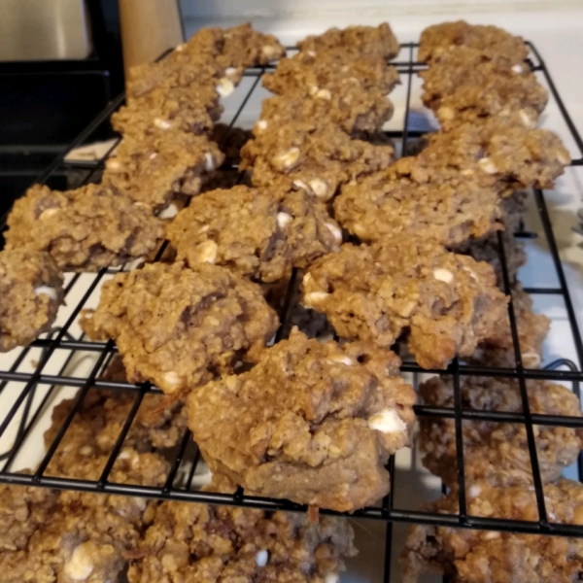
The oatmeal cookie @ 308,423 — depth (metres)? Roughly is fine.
0.26 metres

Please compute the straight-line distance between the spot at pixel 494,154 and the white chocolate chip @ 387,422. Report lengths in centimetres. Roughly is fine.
14 centimetres

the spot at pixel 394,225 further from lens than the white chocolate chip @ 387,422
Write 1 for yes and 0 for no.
1

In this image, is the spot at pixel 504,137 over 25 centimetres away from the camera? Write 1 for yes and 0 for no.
1

